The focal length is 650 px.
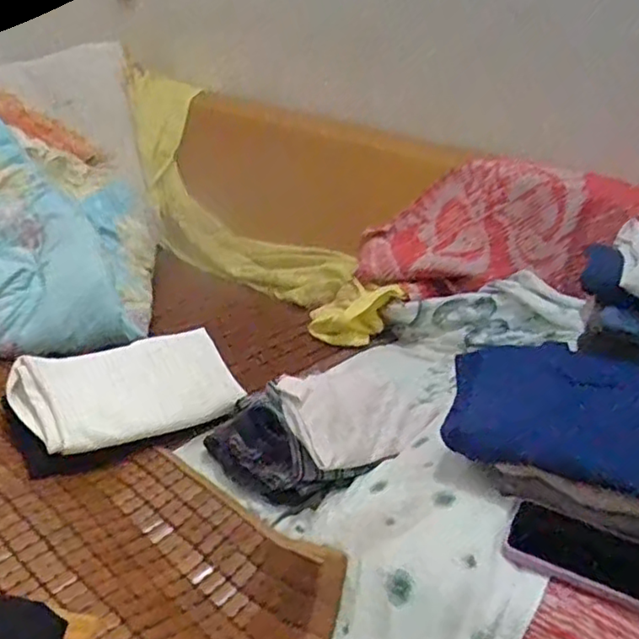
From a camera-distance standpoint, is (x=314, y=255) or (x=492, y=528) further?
(x=314, y=255)

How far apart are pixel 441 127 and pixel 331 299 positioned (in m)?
0.462

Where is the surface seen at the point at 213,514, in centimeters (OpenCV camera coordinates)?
(-11.4, 21.0, 70.1)

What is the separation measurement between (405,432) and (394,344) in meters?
0.335

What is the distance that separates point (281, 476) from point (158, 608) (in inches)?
7.17

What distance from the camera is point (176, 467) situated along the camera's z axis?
0.759 metres

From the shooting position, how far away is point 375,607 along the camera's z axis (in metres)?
0.531

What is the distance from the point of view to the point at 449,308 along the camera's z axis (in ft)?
3.440

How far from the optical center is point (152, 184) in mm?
1523

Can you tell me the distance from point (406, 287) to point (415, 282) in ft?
0.055

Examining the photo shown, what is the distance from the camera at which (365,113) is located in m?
1.513

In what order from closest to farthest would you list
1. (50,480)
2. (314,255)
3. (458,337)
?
(50,480) → (458,337) → (314,255)

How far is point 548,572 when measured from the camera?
0.523 metres

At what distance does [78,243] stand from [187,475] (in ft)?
1.628

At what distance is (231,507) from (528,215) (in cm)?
67.7

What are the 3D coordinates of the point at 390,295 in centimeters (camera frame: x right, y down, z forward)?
(12.1, -4.1, 110.2)

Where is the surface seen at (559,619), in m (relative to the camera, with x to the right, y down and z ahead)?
(0.182, 0.227, 0.494)

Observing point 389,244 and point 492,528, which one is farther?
point 389,244

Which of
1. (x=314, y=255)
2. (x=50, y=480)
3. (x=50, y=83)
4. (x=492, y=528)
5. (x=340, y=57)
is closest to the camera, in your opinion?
(x=492, y=528)

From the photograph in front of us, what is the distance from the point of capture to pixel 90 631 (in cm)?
50.1

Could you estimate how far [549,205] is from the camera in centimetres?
103.2

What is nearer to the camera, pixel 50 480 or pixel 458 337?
pixel 50 480

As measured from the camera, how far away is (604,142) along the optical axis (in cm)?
96.5
